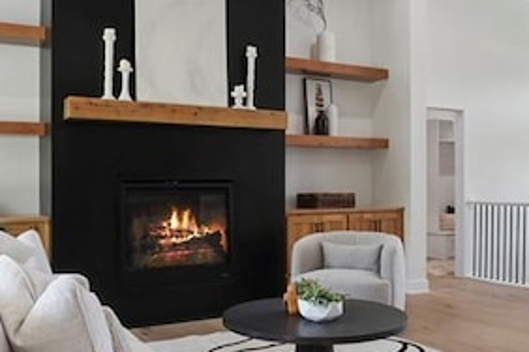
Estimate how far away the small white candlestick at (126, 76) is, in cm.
474.4
